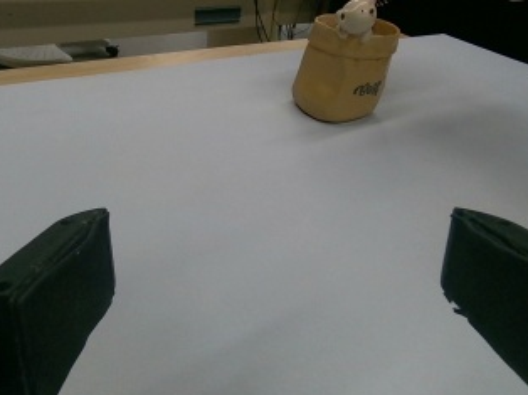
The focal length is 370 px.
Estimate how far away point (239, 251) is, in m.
0.205
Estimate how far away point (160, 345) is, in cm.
15.9
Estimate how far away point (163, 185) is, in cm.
24.4
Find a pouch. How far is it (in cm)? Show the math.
Location: (343, 71)
Edge pixels: (326, 122), (354, 35)
Size in pixels = √((354 - 326)² + (122 - 35)²) = 91 px
True size ≈ 7.3 cm
Depth = focal length × true size / size in pixels = 370 × 7.3 / 91 = 29.7 cm
